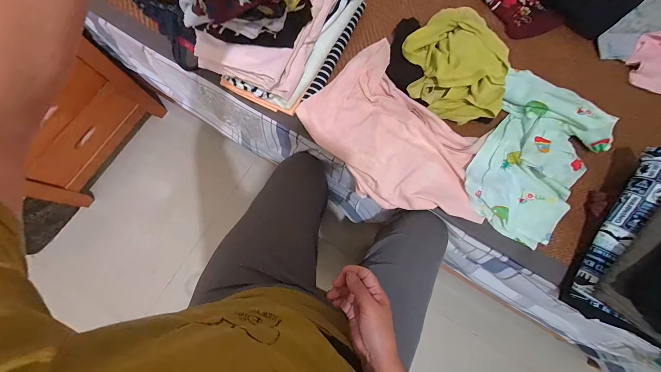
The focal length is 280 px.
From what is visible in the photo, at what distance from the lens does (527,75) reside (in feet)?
2.111

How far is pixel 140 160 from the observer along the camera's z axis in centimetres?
114.7

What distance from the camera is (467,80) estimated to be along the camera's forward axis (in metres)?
0.553

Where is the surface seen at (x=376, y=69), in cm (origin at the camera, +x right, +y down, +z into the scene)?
(10.5, -26.4, 64.8)

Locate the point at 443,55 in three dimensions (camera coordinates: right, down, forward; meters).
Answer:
(0.231, -0.266, 0.582)

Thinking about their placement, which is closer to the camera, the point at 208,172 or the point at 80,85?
the point at 80,85

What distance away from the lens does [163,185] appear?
1.132 meters

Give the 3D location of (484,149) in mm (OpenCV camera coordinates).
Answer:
(335, -78, 616)

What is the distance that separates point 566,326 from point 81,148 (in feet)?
4.891

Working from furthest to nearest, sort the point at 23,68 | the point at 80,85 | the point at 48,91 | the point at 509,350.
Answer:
1. the point at 509,350
2. the point at 80,85
3. the point at 48,91
4. the point at 23,68

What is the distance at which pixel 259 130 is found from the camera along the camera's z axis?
29.10 inches

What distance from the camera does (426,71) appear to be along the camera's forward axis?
589 mm

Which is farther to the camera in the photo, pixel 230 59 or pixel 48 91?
pixel 230 59

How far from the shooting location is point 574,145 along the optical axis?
63.9 centimetres

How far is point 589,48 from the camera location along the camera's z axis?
0.704m

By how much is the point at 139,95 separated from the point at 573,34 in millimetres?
1335

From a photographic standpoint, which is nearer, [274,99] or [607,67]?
[274,99]

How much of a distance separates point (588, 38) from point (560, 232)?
1.637 feet

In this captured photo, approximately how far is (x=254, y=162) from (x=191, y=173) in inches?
10.67

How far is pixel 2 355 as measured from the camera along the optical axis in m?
0.140

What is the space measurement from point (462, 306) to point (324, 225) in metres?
0.663

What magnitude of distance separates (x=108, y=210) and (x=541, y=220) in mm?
1392

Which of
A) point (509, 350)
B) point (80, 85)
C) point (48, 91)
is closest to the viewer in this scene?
point (48, 91)
